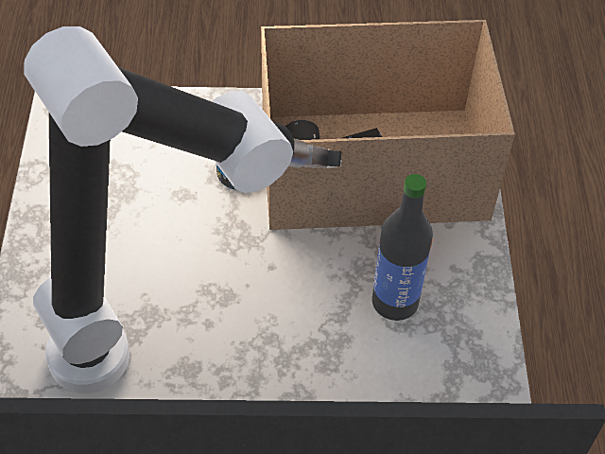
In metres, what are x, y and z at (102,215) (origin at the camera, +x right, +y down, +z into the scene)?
(-0.255, -0.015, 1.332)

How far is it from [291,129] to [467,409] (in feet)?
2.364

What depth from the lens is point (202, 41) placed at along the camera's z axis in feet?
10.079

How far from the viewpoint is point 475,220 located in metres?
1.789

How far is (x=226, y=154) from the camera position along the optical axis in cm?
135.5

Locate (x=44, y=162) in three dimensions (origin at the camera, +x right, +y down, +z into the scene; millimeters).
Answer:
(-455, -114, 1848)

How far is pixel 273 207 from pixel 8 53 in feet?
5.247

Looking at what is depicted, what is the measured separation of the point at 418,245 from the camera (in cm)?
151.6

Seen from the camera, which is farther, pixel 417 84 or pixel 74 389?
pixel 417 84

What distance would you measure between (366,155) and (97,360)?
0.515m

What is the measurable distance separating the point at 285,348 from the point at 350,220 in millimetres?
262

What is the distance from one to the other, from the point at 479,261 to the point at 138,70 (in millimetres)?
1552

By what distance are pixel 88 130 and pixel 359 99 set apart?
80.9 cm

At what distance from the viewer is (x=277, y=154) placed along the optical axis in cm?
138.3

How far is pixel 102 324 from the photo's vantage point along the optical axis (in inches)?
57.96

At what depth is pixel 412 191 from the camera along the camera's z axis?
1.443 m

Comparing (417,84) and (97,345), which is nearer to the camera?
(97,345)

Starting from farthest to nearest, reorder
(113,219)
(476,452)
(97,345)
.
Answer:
(113,219), (97,345), (476,452)

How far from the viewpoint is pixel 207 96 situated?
6.408 ft

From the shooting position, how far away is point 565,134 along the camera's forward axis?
9.456 feet

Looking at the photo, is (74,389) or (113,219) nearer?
(74,389)

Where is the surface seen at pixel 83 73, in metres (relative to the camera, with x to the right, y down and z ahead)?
(-0.239, -0.168, 1.143)

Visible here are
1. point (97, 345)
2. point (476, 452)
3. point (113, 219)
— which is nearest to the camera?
point (476, 452)
